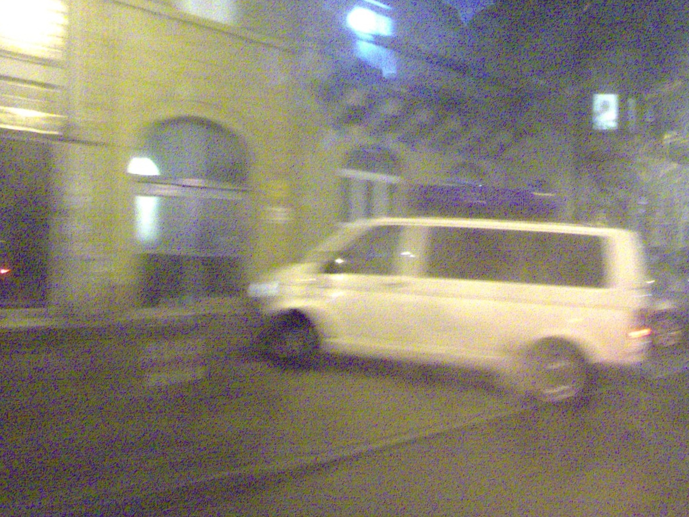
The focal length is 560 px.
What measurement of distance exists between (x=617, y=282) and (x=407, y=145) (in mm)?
8311

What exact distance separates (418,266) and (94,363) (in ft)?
12.7

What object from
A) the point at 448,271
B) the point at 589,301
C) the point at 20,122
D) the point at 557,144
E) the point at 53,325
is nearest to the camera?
the point at 589,301

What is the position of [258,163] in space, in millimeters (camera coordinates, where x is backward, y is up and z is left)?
(-11626, 1866, 1742)

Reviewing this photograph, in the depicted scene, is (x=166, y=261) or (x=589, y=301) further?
(x=166, y=261)

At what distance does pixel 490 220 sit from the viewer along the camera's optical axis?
6322mm

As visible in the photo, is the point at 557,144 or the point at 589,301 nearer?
the point at 589,301

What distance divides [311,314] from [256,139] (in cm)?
577

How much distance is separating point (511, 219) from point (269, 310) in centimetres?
309

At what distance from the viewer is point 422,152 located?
45.6 feet

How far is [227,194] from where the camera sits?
37.7 ft

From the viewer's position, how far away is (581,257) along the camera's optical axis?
19.6 feet

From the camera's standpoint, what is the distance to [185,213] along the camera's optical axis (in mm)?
10992

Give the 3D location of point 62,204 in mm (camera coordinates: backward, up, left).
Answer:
(-9440, 852, 4650)

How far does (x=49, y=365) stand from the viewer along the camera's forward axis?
642cm

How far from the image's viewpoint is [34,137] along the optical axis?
25.8 ft

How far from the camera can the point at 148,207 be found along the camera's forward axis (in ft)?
34.7

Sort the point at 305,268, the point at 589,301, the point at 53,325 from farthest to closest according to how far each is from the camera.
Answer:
the point at 53,325 > the point at 305,268 > the point at 589,301

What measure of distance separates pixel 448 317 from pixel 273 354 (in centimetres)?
258

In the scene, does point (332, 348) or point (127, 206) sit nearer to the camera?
point (332, 348)

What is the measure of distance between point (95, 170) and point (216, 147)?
3975mm

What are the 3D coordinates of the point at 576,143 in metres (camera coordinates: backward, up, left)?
(-18.74, 3.70, -7.76)

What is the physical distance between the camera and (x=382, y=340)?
6.55 metres
